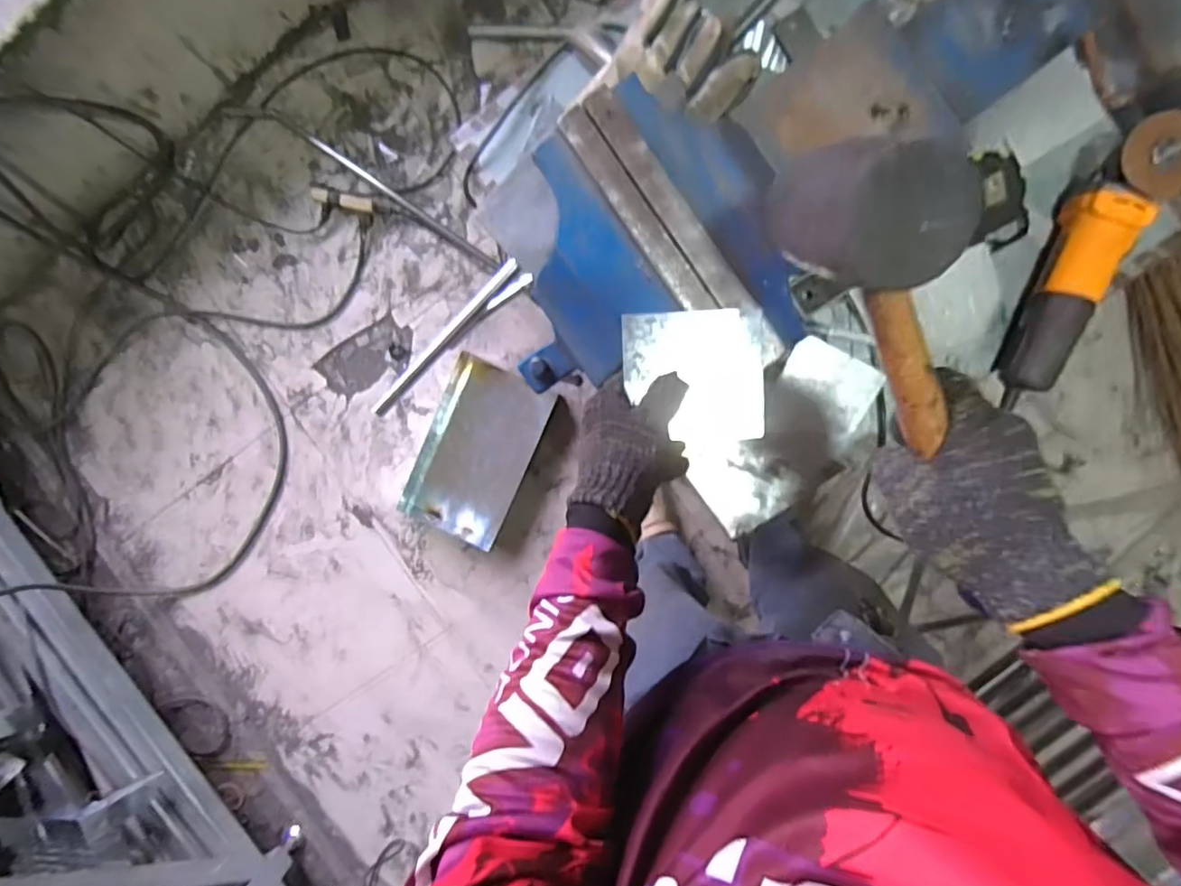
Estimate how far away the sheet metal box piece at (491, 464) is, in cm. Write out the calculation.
Edges: (514, 372), (440, 531)
Real size: about 37.8 cm
Size in the image = sqrt((514 - 440)^2 + (531 - 372)^2) = 175 px
Focal length: about 600 px
Depth = focal length * real size / size in the image = 600 * 37.8 / 175 = 129.6 cm
